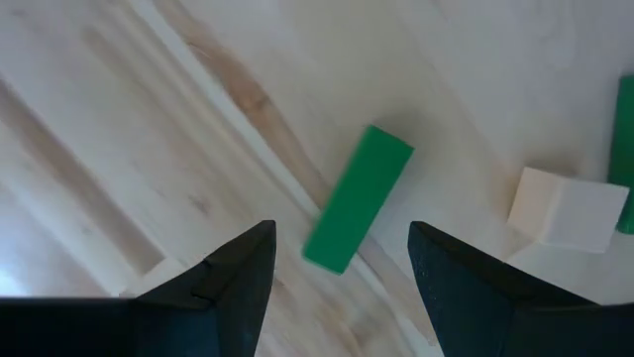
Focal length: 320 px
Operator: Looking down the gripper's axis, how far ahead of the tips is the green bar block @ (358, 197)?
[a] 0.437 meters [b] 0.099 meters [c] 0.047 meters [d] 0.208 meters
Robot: c
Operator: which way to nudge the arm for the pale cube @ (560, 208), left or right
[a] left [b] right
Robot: b
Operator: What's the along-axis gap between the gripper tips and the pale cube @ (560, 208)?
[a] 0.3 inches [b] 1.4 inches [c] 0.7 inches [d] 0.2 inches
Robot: b
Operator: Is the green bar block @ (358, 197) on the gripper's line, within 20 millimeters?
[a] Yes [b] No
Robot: a
